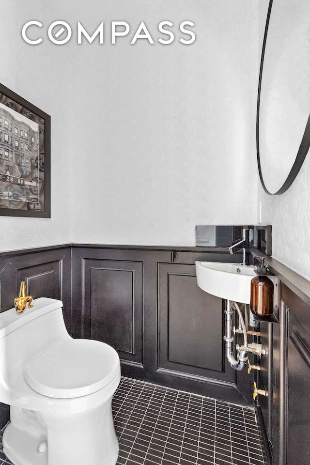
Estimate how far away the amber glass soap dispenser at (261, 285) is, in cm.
77.1
